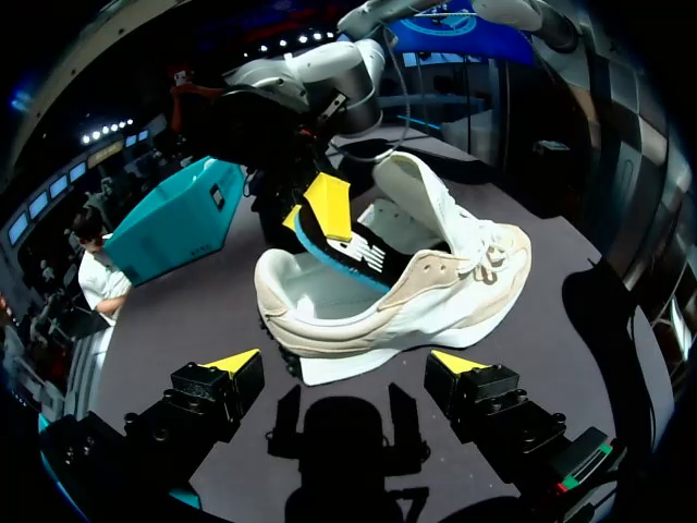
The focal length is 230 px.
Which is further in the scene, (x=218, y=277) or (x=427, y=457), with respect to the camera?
(x=218, y=277)

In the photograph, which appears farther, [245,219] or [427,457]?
[245,219]

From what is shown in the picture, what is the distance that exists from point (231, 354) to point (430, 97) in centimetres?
262.6

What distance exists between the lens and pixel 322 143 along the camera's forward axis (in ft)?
0.525

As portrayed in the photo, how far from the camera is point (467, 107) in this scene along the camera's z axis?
1566mm

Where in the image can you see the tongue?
(424,195)

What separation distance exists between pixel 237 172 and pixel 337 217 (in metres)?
0.609

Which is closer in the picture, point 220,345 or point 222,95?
point 222,95

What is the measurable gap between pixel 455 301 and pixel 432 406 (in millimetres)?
94

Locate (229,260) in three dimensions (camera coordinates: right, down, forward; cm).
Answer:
(-20.6, -1.0, 37.0)

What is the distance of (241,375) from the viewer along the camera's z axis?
7.5 cm

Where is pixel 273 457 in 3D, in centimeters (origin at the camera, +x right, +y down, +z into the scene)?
(-6.5, 17.2, 14.8)

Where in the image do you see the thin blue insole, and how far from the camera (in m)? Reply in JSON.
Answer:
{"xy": [342, 256], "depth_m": 0.131}

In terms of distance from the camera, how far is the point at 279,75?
18.8 cm

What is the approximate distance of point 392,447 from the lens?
14.4 centimetres

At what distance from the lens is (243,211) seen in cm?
50.2

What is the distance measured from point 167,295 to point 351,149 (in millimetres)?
645

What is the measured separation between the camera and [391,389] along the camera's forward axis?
182 millimetres

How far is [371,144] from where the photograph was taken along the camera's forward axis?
2.216ft
